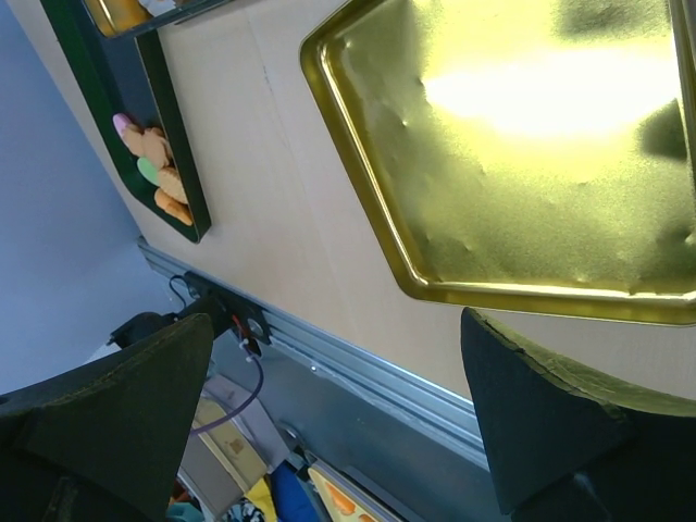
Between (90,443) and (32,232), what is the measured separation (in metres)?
0.76

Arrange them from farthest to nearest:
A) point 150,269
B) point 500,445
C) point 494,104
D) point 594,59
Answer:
point 150,269
point 494,104
point 594,59
point 500,445

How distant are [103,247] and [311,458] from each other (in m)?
0.51

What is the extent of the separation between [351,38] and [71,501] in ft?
0.74

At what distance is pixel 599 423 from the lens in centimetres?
6.6

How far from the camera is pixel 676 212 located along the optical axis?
16.9 centimetres

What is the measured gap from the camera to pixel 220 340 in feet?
2.52

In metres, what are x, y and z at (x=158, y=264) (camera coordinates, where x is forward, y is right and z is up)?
(0.785, -0.352, -0.001)

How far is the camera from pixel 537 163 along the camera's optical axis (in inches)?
7.73

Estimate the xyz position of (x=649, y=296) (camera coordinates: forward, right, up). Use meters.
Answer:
(0.193, 0.136, -0.015)

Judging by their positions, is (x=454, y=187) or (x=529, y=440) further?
(x=454, y=187)

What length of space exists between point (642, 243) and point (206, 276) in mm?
561

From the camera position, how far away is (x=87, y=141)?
0.70m

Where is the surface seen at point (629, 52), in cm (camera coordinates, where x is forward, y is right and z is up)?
(15.1, 9.9, 7.5)

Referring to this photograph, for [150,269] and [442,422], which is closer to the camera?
[442,422]

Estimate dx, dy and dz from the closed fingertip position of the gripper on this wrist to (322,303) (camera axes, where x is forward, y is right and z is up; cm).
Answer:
(27.6, -2.2, -2.0)

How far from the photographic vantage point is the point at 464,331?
0.471ft

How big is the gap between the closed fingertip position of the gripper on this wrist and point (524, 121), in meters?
0.12

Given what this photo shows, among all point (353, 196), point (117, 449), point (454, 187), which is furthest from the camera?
point (353, 196)

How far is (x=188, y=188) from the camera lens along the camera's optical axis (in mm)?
446

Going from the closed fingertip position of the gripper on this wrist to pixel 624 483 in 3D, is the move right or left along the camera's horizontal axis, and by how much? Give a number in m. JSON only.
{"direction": "right", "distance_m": 0.045}

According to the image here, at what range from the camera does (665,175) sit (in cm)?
16.4

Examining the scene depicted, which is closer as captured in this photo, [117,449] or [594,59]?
[117,449]

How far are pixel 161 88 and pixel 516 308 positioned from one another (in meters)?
0.34

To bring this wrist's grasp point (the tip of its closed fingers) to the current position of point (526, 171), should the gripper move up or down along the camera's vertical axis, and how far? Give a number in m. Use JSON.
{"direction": "up", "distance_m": 0.063}

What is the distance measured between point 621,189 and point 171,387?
18.5 centimetres

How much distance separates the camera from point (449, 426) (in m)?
0.39
